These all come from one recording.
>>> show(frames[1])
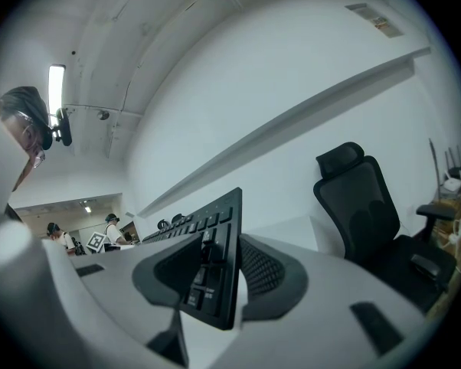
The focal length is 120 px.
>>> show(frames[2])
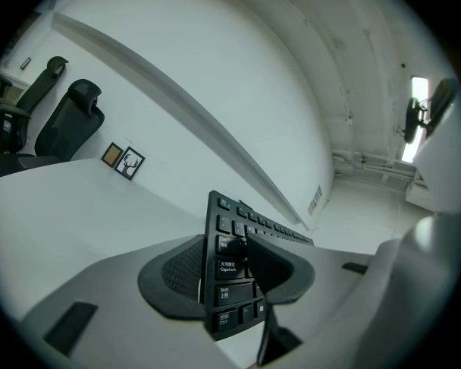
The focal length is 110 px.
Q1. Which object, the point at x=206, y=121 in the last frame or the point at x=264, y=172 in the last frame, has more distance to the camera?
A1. The point at x=264, y=172 in the last frame

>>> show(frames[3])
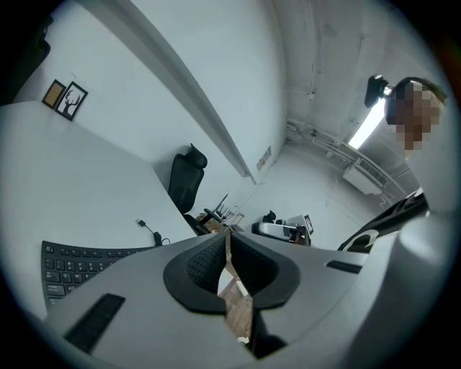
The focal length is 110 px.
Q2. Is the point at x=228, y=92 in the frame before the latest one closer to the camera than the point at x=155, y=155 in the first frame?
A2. Yes

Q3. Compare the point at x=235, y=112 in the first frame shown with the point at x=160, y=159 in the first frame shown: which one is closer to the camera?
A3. The point at x=235, y=112 in the first frame shown

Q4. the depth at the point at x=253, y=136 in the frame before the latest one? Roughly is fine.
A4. 88cm

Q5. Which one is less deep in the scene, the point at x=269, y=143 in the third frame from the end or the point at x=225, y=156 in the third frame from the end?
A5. The point at x=269, y=143 in the third frame from the end

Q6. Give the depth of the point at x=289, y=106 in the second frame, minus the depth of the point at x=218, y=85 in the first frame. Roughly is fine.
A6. 20cm

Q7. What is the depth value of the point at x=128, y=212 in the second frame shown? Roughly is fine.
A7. 47cm

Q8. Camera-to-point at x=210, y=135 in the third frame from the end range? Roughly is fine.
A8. 90cm

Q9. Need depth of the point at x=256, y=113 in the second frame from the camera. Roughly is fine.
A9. 84cm

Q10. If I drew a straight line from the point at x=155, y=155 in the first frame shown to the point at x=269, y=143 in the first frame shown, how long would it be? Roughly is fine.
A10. 143cm

